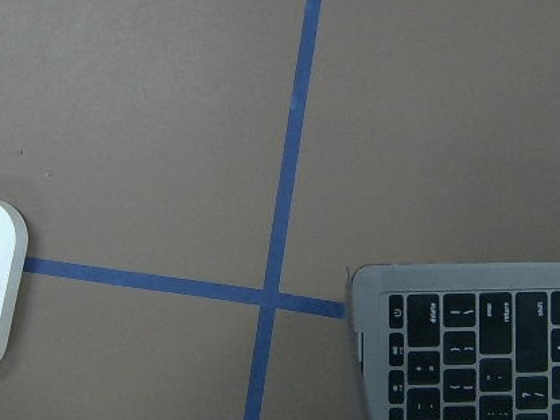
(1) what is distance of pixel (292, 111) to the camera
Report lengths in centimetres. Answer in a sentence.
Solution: The z-distance from the camera to pixel (292, 111) is 41 cm.
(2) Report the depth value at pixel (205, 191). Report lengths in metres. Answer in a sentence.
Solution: From where the picture was taken, pixel (205, 191) is about 0.41 m away.
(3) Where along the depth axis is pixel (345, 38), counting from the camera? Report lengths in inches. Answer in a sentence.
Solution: The estimated depth of pixel (345, 38) from the camera is 16 in.
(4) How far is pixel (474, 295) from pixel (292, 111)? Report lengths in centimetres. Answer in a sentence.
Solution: distance from pixel (474, 295) to pixel (292, 111) is roughly 21 cm
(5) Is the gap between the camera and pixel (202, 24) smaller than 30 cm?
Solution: Nope.
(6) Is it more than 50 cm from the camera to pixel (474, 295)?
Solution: Nope.
